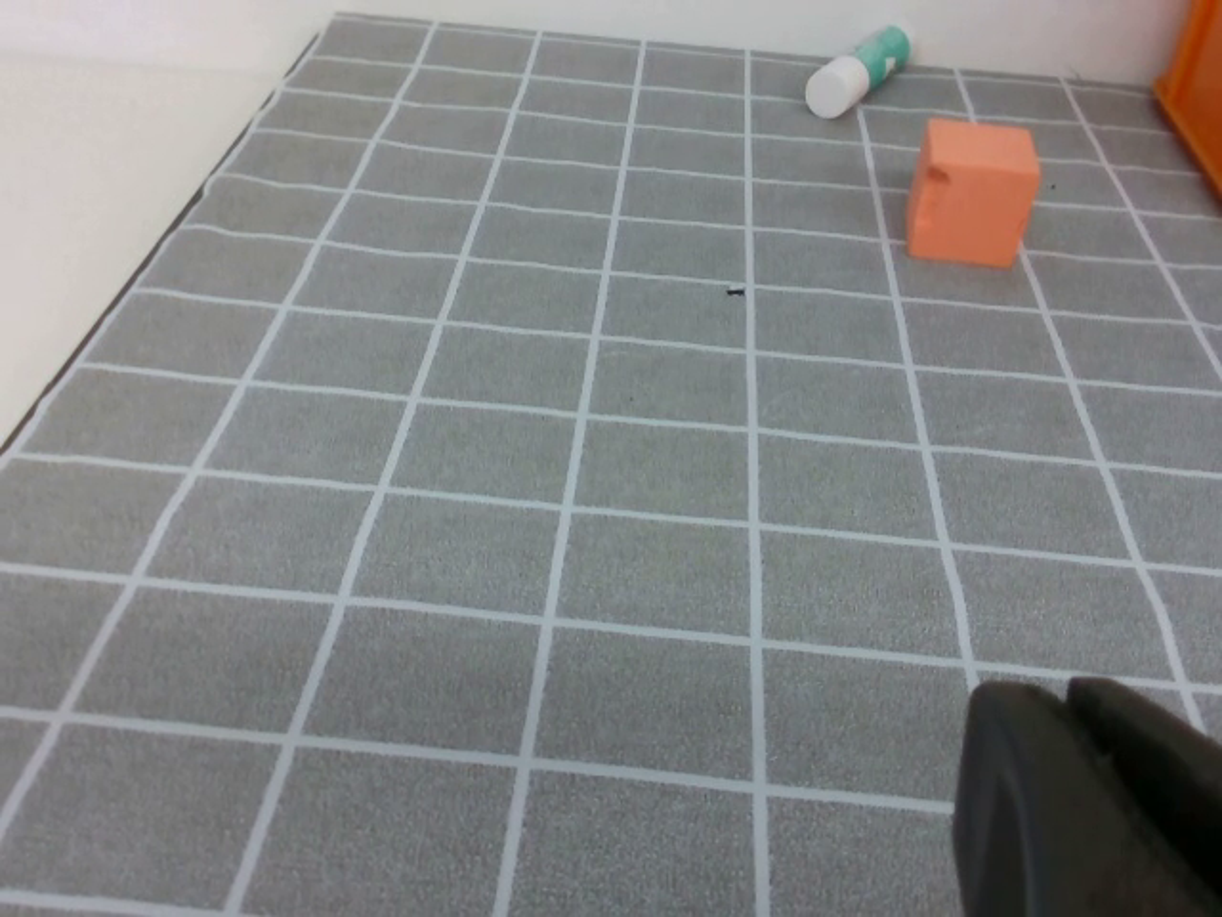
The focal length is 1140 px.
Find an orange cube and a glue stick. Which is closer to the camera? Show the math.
Orange cube: pixel (978, 170), depth: about 39.4 cm
Glue stick: pixel (837, 85), depth: about 50.0 cm
Depths: 39.4 < 50.0
Answer: orange cube
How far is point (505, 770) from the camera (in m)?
0.245
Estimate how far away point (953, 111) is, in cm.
51.8
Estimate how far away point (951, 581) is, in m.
0.293
